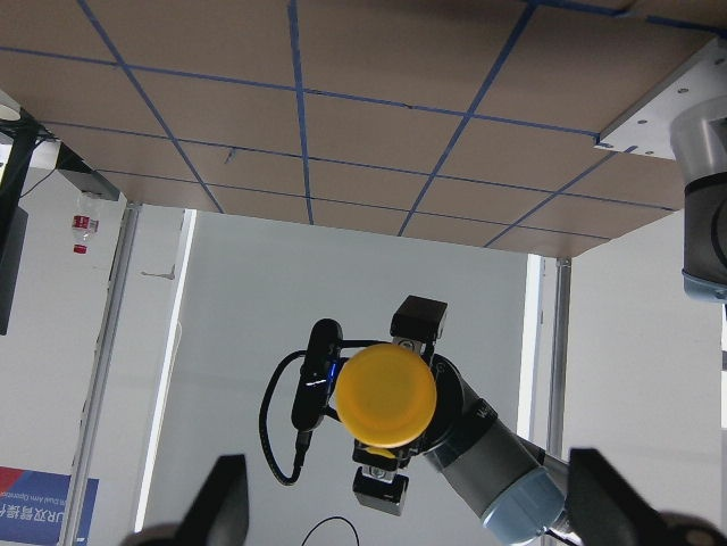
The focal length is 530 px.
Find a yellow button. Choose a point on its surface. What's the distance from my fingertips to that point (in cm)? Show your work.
Where the fingertips would meet: at (405, 467), depth ≈ 16.0 cm
Yellow button: at (384, 387), depth ≈ 20.3 cm
Ahead = object depth - fingertip depth = 20.3 - 16.0 = 4.3 cm
Right of the fingertips ≈ -0.5 cm
Down from the fingertips ≈ -1.5 cm
Distance = √(ahead² + right² + down²) = √(4.3² + (-0.5)² + (-1.5)²) = 4.6 cm
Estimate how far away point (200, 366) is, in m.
2.39
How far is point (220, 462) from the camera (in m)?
0.14
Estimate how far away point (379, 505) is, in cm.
31.0
